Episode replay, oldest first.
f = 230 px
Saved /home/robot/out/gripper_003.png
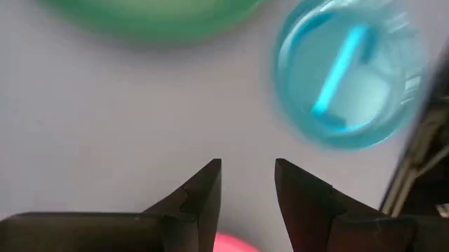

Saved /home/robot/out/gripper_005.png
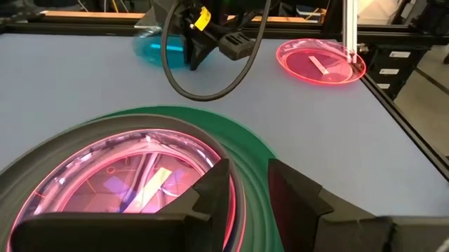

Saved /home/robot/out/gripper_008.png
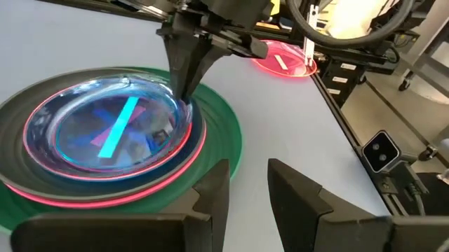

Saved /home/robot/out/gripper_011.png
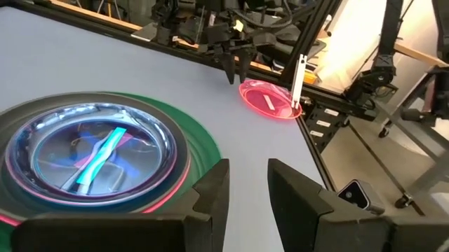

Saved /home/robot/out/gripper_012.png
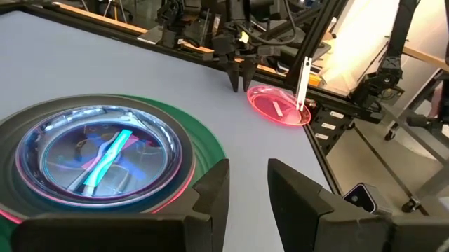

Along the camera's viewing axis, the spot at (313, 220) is 0.06 meters out.
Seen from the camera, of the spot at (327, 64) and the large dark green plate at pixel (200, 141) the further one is the spot at (327, 64).
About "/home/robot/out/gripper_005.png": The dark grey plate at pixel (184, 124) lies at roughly 0.23 meters from the camera.
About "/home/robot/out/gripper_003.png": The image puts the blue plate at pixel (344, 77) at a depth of 0.23 meters.
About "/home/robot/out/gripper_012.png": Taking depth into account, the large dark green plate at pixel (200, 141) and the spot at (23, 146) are 0.19 meters apart.
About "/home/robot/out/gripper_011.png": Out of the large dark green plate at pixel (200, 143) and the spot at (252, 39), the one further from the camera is the spot at (252, 39).
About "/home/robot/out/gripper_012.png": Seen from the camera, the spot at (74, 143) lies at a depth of 0.25 meters.
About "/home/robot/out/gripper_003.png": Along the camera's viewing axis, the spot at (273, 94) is 0.22 meters out.
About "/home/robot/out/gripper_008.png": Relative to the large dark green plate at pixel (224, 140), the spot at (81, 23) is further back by 0.22 meters.
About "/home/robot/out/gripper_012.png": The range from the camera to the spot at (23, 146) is 0.21 meters.
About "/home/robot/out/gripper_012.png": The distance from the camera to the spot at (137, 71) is 0.49 meters.
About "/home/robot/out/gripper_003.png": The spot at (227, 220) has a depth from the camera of 0.23 meters.
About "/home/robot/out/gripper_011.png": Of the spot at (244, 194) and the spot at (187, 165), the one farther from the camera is the spot at (244, 194).
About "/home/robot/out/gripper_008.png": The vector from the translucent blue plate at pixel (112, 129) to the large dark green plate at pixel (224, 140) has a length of 0.12 meters.
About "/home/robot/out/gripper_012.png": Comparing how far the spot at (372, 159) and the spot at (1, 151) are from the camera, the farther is the spot at (372, 159).
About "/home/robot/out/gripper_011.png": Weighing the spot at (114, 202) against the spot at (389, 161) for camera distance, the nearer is the spot at (114, 202).
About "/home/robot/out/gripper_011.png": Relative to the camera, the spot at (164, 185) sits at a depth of 0.23 meters.
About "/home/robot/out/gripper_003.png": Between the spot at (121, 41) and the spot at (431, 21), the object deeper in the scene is the spot at (431, 21).
